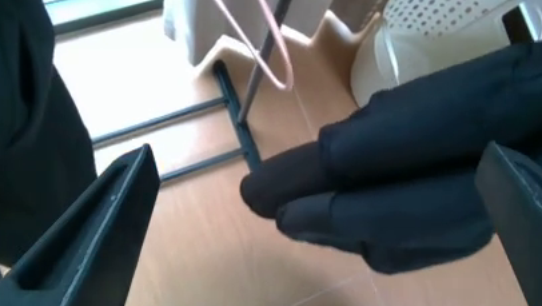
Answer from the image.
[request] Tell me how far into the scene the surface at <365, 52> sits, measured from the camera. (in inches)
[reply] Approximately 47.5 in.
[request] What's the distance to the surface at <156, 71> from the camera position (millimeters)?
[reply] Maybe 1266 mm.
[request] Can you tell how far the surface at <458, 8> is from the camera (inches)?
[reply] Looks like 46.7 in.
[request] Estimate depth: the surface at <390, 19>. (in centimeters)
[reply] Approximately 121.7 cm.
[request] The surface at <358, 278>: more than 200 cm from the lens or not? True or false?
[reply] false
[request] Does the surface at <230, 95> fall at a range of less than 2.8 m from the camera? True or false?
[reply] true
